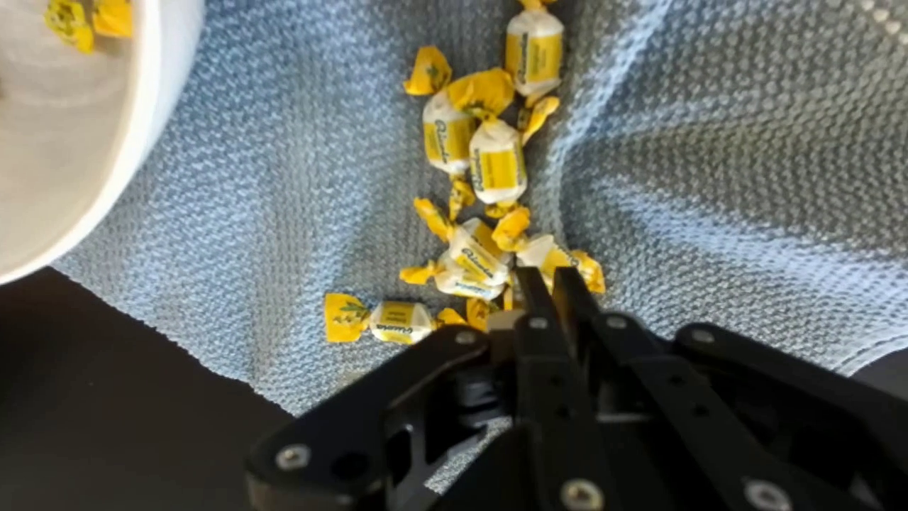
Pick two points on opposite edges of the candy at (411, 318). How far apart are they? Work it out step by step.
Actual size ≈ 5.7 cm
Edges: (324, 317), (465, 320)
Apparent size = √((465 - 324)² + (320 - 317)²) = 141 px
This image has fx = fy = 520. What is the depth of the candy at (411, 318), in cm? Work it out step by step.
Depth = focal length · actual size / apparent size = 520 · 5.7 / 141 = 21.0 cm
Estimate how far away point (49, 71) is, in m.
0.167
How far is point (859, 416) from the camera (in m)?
0.095
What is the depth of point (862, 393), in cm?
10.1
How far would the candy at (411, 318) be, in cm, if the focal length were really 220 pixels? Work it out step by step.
Depth = focal length · actual size / apparent size = 220 · 5.7 / 141 = 8.9 cm
